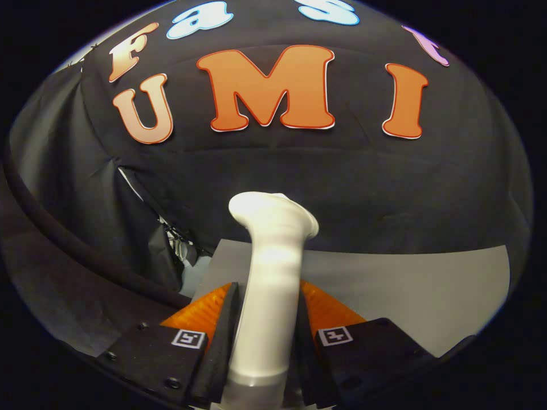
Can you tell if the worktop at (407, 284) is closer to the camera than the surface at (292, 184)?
Yes
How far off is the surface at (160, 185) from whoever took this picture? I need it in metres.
Close to 0.81 m.
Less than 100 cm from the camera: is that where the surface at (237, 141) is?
Yes
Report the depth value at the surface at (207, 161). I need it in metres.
Roughly 0.66 m.
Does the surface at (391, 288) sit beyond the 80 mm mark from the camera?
Yes
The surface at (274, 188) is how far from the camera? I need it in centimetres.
That's 71 cm.
